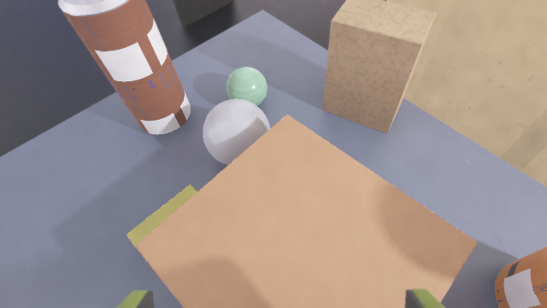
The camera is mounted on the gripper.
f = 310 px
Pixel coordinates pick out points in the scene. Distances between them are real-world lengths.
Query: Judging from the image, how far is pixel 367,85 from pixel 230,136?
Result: Around 12 cm
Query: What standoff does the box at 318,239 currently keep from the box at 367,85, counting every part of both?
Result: Around 7 cm
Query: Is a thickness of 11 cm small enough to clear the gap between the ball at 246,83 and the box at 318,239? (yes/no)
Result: No
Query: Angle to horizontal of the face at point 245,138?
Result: Around 51 deg
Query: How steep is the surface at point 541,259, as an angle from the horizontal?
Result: Around 90 deg
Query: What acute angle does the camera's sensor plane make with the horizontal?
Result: Around 34 deg
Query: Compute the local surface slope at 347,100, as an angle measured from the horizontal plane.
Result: Around 90 deg
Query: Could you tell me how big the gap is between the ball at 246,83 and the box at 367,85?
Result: Around 6 cm
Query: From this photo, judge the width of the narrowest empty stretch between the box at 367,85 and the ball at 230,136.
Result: Around 6 cm
